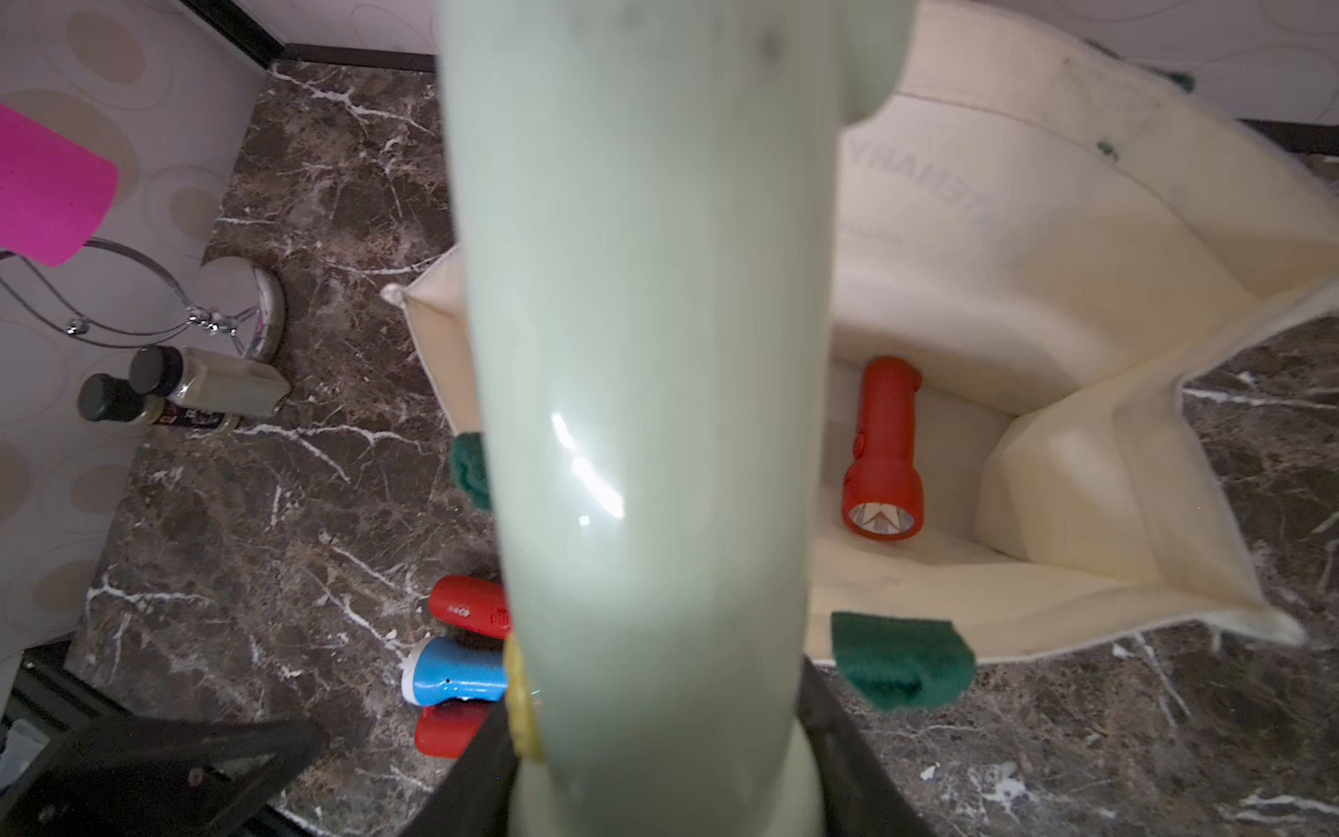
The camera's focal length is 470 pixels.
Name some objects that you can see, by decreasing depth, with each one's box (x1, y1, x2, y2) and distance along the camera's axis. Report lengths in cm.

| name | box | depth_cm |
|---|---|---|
| spice jar | [129, 345, 291, 418] | 41.5 |
| red flashlight | [429, 575, 511, 639] | 37.7 |
| red flashlight | [842, 356, 923, 541] | 27.2 |

